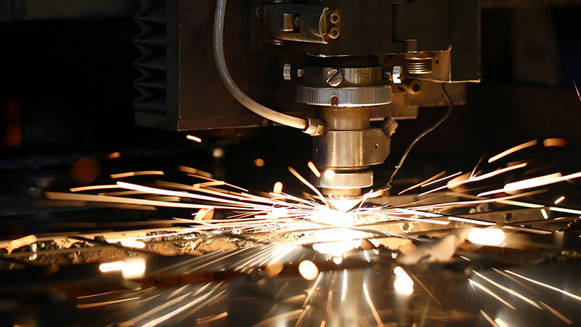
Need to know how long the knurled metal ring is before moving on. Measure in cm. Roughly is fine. 6
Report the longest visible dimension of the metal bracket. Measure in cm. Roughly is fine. 5
